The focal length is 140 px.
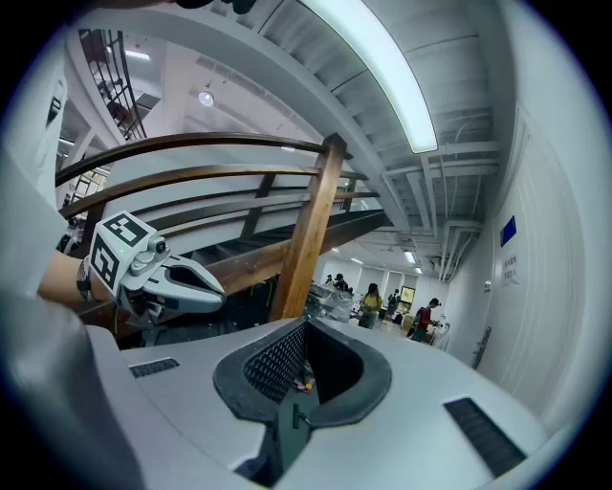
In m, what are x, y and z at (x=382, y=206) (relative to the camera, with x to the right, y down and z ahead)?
(1.052, -0.565, 1.874)

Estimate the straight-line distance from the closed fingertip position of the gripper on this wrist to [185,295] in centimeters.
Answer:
14.9

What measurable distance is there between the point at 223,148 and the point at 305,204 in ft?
5.225

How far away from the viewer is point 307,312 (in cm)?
132.6

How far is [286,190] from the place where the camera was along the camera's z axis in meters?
2.282

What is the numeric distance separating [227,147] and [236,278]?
5.977 feet

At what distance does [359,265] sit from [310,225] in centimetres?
408.8

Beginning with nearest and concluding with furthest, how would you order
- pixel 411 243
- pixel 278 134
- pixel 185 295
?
pixel 185 295, pixel 278 134, pixel 411 243

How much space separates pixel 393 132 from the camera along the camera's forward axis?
3.236 ft

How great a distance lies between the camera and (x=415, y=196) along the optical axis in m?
1.368

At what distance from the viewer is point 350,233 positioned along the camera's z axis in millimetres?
1417

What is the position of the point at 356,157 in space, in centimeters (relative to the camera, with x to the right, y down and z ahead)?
(45.9, -83.7, 120.2)

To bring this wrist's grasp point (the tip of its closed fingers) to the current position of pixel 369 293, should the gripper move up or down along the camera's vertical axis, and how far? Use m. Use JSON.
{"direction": "down", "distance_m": 0.996}

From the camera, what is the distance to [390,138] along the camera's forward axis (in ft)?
3.469

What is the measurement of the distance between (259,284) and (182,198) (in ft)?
4.752

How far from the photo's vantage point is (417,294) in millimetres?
4265

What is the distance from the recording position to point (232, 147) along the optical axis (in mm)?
1604

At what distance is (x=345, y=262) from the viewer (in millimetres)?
4331

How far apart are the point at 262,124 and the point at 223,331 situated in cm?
201.3

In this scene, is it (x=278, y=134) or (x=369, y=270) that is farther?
(x=369, y=270)

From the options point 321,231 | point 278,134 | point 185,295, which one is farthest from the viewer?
point 278,134

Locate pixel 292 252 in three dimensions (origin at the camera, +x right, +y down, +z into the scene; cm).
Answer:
(-9.8, 3.8, 91.4)

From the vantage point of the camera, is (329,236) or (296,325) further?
(329,236)

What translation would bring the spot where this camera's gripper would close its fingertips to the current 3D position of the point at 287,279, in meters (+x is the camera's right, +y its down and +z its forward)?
(-0.116, 0.153, 0.758)

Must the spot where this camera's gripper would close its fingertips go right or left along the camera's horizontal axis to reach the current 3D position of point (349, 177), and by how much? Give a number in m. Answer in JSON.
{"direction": "right", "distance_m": 0.396}

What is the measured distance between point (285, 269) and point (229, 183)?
1.612m

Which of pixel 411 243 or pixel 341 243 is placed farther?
pixel 411 243
